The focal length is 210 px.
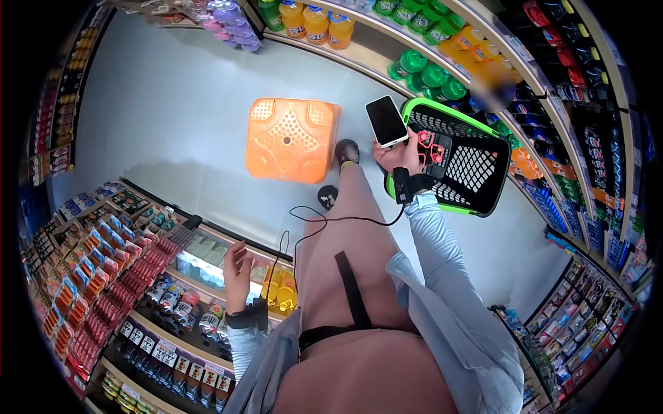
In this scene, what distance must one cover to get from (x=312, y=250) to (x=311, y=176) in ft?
0.890

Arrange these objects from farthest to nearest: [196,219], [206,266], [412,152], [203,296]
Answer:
[196,219], [206,266], [203,296], [412,152]

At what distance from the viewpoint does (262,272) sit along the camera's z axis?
3.702 ft

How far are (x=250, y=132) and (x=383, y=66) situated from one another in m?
0.714

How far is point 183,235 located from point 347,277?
1.015 meters

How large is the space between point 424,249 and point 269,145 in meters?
0.570

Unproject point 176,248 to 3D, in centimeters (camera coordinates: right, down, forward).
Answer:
(-85.6, 19.9, 85.7)

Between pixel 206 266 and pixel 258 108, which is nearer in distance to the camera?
pixel 258 108

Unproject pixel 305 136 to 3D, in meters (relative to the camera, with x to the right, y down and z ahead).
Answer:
(-0.111, -0.243, 0.661)

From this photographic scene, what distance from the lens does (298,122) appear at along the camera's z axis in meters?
0.643

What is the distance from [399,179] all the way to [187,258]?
1.174 m

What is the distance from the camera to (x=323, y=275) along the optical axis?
0.595 m

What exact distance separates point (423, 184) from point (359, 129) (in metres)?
0.795

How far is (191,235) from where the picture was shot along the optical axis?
1.036 metres

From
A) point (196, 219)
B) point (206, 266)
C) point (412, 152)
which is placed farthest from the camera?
point (196, 219)

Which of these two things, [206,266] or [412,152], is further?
[206,266]

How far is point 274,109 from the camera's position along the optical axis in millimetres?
617

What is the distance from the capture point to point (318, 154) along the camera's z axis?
693 millimetres

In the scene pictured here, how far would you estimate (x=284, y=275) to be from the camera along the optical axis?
1.229 m

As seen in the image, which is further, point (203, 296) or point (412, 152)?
point (203, 296)

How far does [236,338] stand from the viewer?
323mm

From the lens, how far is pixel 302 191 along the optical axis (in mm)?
1221

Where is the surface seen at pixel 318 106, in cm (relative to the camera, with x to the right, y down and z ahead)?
(-6.8, -33.8, 63.1)
